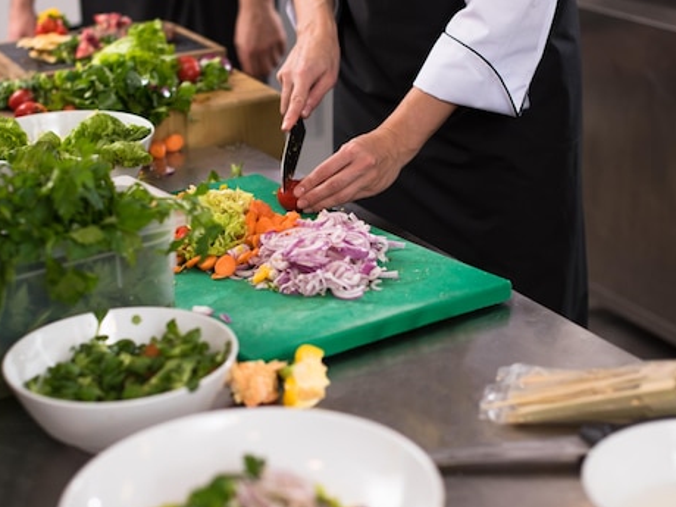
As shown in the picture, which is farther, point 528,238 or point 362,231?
point 528,238

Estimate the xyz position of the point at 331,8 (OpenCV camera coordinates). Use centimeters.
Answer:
(-1, -46, 223)

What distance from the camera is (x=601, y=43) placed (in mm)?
3190

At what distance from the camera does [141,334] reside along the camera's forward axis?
51.5 inches

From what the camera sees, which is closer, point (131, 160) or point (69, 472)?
point (69, 472)

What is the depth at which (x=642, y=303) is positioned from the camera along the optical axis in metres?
3.27

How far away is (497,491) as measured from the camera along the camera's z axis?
115 cm

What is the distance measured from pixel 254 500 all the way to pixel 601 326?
8.68 ft

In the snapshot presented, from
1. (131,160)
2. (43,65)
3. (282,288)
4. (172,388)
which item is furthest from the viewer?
(43,65)

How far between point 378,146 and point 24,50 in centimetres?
124

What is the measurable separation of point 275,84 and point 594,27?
2.19 m

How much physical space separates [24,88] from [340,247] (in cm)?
102

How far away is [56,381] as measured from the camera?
1.21 metres

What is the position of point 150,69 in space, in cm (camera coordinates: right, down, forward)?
(-36, -35, 225)

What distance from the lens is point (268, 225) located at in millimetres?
1674

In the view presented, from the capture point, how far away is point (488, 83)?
190 cm

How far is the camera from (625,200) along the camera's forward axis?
325 cm

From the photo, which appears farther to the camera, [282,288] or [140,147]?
[140,147]

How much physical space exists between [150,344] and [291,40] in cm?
373

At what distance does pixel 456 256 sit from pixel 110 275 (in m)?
0.97

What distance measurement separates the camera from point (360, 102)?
2.31 meters

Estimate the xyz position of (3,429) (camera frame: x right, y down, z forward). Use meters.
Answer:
(-0.36, 0.19, 1.29)

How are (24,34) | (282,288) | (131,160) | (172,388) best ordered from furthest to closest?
(24,34) > (131,160) > (282,288) > (172,388)
